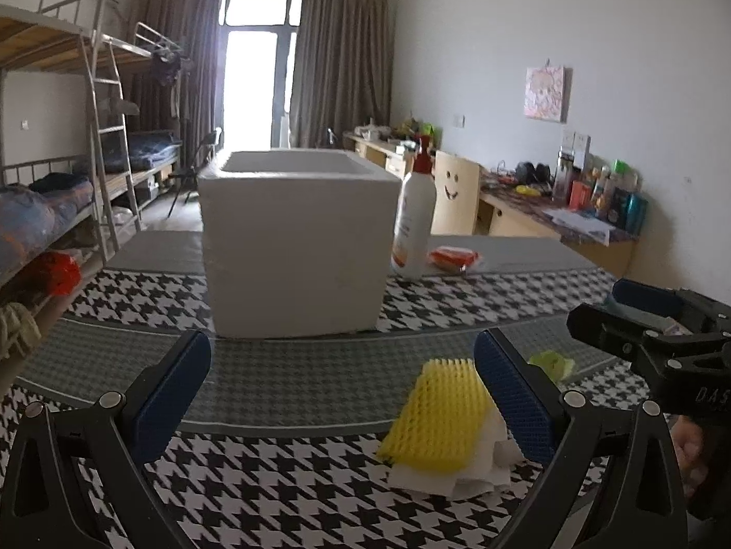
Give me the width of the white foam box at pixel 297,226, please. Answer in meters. 0.164 meters.
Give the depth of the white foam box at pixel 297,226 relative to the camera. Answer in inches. 10.2 inches.
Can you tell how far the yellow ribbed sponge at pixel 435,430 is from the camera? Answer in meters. 0.186 meters.
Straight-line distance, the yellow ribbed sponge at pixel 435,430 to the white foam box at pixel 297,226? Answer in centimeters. 19.0 centimeters.
